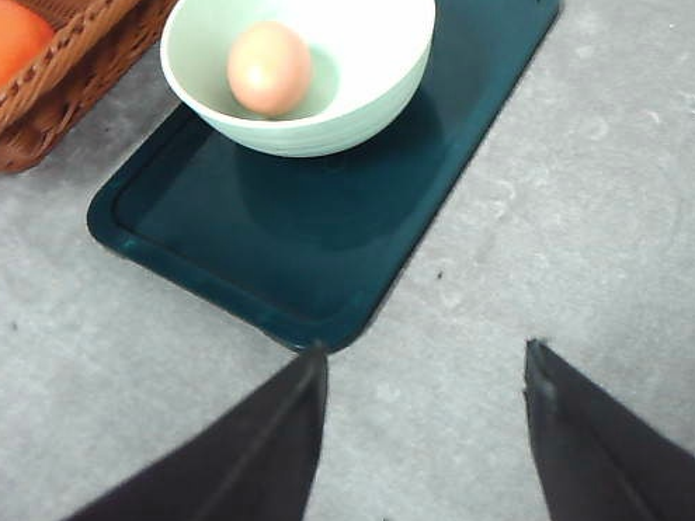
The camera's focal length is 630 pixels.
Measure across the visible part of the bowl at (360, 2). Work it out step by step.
Physical size ≈ 12.3 cm
Opposite edges: (160, 44), (430, 44)
Size in pixels = 430 - 160 = 270 px
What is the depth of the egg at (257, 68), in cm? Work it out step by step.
Physical size ≈ 4.1 cm
Opposite edges: (228, 68), (310, 68)
Size in pixels = 310 - 228 = 82 px
Depth = focal length × physical size / size in pixels = 630 × 4.1 / 82 = 31.5 cm
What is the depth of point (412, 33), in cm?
31.2
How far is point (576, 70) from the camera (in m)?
0.359
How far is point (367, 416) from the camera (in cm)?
26.9
